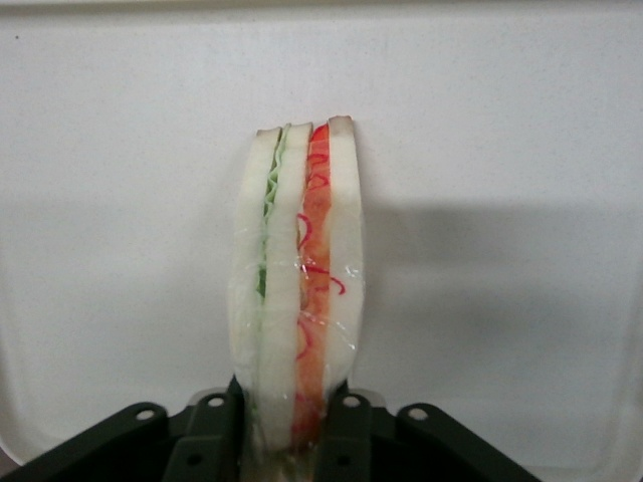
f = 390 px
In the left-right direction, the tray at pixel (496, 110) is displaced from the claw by 0.092 m to the right.
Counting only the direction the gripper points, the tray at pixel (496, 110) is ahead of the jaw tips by 0.035 m.
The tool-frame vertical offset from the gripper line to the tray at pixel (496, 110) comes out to 0.111 m up.
